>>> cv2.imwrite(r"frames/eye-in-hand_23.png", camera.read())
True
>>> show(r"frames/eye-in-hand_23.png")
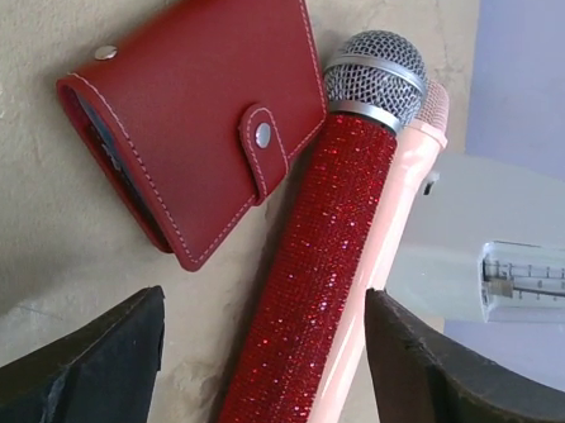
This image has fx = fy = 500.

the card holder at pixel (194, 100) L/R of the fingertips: left
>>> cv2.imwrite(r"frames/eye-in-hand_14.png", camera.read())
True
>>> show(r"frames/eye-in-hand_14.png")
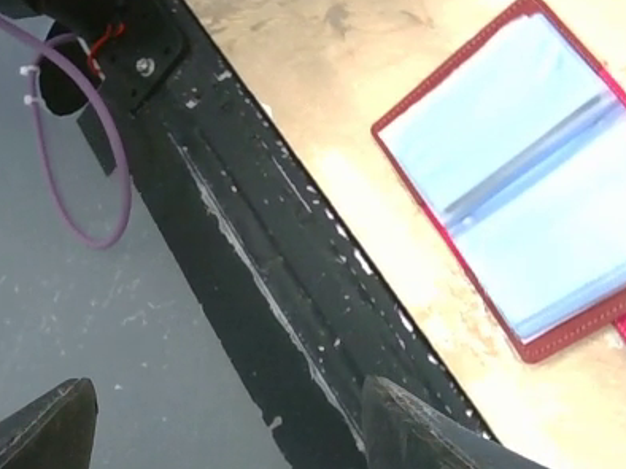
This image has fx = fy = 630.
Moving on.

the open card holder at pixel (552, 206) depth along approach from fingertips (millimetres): 148
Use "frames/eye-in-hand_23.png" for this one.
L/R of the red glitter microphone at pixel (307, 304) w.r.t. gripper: right
